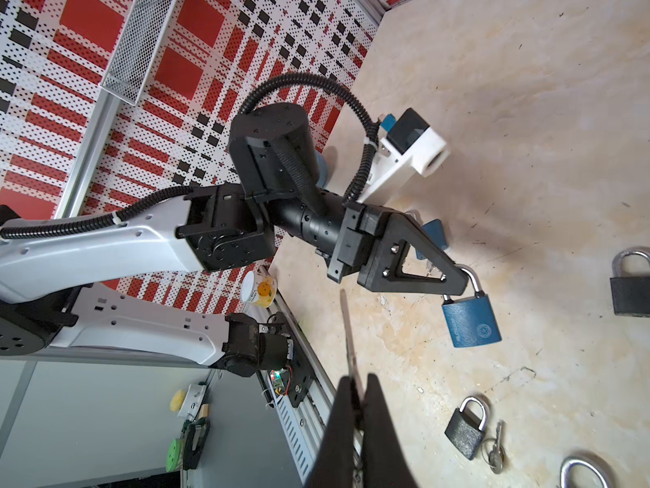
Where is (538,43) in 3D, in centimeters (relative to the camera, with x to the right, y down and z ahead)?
(27.4, -24.2, 31.8)

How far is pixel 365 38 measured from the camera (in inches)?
29.26

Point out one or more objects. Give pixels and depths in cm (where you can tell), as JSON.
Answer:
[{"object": "dark padlock", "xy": [641, 296], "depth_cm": 18.5}, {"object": "blue padlock", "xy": [471, 321], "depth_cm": 20.4}, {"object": "key", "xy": [348, 330]}]

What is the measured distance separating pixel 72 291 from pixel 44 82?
0.422 m

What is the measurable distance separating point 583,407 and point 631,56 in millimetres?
316

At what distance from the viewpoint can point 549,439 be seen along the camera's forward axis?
8.50 inches

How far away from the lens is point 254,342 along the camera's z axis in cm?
49.6

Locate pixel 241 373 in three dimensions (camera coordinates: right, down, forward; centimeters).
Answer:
(-14.2, 21.1, 49.8)

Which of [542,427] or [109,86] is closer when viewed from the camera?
[542,427]

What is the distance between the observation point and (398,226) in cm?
22.2

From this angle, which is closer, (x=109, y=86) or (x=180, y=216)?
(x=180, y=216)

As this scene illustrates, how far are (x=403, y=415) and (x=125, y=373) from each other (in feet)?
2.528

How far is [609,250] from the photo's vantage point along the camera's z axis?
0.214 m

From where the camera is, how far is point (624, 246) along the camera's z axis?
0.207 metres

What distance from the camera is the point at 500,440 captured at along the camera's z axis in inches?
9.53

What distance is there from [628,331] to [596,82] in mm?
237

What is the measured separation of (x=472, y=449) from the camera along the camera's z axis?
9.91 inches

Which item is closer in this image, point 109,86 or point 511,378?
point 511,378
